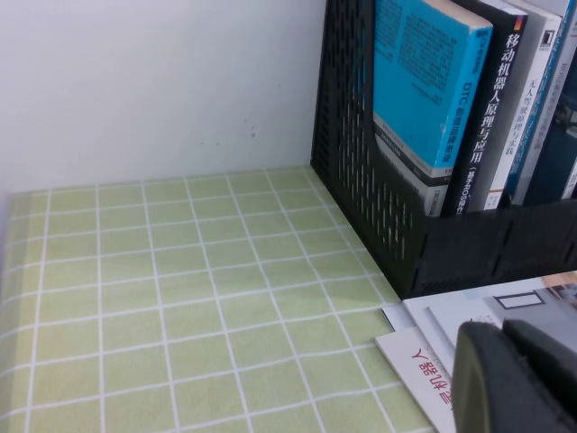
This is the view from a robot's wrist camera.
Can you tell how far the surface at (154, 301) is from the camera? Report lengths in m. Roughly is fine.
Roughly 0.46 m.
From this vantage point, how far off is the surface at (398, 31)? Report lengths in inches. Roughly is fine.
Roughly 17 in.
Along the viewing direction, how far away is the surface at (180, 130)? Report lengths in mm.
Roughly 594 mm.
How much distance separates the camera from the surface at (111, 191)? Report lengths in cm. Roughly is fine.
Roughly 59 cm.
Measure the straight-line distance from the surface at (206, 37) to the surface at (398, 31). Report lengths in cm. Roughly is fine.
Roughly 20 cm.
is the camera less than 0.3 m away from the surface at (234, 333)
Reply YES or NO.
NO.
